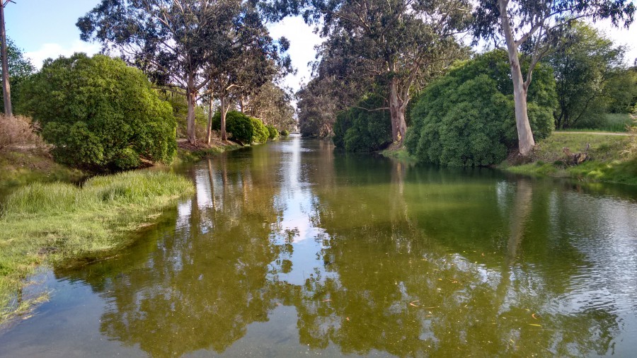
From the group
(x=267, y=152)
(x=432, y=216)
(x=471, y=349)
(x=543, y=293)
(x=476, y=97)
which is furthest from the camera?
(x=267, y=152)

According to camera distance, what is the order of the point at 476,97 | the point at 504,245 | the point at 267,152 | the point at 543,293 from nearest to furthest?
the point at 543,293, the point at 504,245, the point at 476,97, the point at 267,152

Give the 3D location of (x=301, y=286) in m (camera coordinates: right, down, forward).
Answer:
(-0.29, 1.79, 6.83)

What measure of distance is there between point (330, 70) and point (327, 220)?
1141 inches

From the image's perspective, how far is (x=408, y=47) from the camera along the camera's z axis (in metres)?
32.0

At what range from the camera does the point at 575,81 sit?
29469 mm

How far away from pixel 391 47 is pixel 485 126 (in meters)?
10.1

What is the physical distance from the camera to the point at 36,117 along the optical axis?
21.2 m

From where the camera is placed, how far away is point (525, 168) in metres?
21.9

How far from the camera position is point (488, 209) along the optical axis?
1255 cm

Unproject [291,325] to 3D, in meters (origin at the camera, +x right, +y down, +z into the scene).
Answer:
(-0.36, 1.95, 5.45)

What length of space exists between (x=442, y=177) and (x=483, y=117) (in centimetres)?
681

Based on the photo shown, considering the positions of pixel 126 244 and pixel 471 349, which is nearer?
pixel 471 349

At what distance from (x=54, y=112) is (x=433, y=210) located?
767 inches

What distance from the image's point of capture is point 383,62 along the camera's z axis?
37188 mm

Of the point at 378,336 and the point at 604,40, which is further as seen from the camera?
the point at 604,40

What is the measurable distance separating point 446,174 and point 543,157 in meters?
5.26

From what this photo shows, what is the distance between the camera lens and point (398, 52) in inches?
1282

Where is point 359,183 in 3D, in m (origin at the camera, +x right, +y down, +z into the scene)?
(1.89, 0.21, 19.06)

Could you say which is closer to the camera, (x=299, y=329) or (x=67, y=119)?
(x=299, y=329)

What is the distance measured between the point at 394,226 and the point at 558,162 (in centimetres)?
1447

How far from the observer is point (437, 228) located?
34.4 ft

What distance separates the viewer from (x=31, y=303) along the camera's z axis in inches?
240
